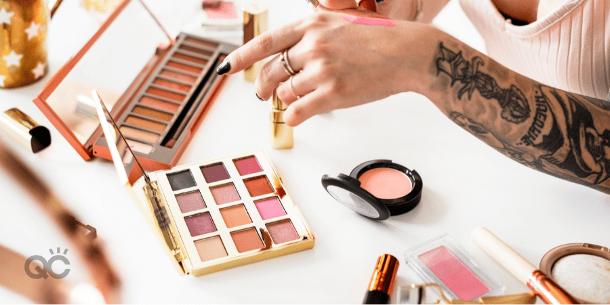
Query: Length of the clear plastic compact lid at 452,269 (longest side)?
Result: About 73 mm
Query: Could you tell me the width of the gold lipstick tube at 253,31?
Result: About 21 mm
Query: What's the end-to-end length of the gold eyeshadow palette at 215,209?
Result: About 167 mm
